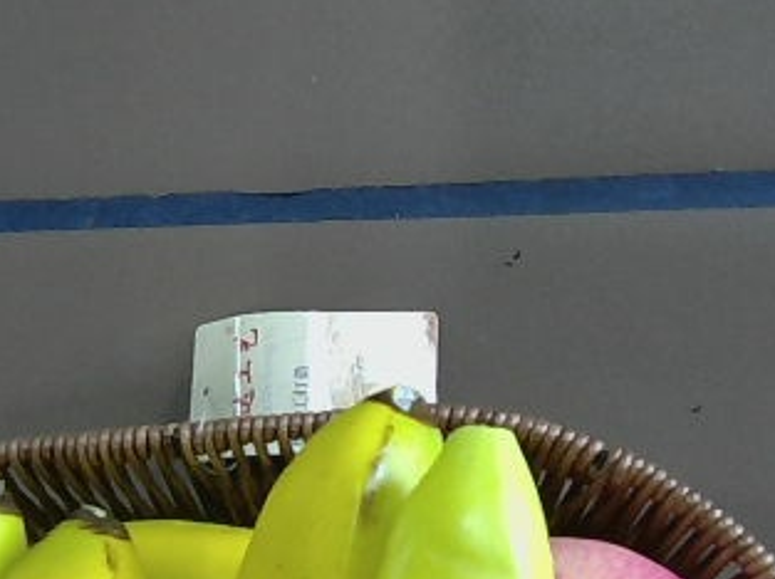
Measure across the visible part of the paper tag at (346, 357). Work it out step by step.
Actual size ≈ 7.2 cm
Edges: (193, 369), (437, 351)
Apparent size = sqrt((437 - 193)^2 + (369 - 351)^2) = 245 px
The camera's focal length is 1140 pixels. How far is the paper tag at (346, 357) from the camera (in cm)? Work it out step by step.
Distance = focal length * actual size / apparent size = 1140 * 7.2 / 245 = 33.5 cm
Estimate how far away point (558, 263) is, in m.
0.32
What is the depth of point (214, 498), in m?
0.30
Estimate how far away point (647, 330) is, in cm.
31.1
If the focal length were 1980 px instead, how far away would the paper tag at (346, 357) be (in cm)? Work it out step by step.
Distance = focal length * actual size / apparent size = 1980 * 7.2 / 245 = 58.2 cm
